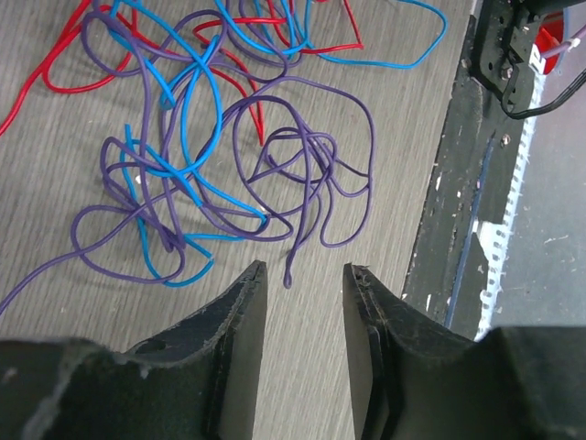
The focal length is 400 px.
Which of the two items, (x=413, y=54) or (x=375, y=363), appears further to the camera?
(x=413, y=54)

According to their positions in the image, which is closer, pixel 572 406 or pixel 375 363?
pixel 572 406

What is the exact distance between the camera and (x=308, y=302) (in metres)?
0.23

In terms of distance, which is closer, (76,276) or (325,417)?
(76,276)

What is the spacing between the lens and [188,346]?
0.07 m

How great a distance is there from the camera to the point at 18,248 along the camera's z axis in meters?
0.16

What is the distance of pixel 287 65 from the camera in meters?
0.21

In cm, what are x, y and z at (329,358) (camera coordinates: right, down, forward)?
(2.3, 8.8, 24.9)

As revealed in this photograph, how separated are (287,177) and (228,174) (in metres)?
0.04

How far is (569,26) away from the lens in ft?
1.27

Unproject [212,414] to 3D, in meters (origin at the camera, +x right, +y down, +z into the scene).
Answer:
(-0.012, 0.029, 0.059)

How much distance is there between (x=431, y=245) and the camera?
0.969 ft

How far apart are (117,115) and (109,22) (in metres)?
0.04

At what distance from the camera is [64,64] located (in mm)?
159

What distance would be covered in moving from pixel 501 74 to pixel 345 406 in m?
0.28

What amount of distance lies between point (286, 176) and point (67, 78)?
0.11 metres

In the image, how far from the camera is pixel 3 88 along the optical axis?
149 millimetres
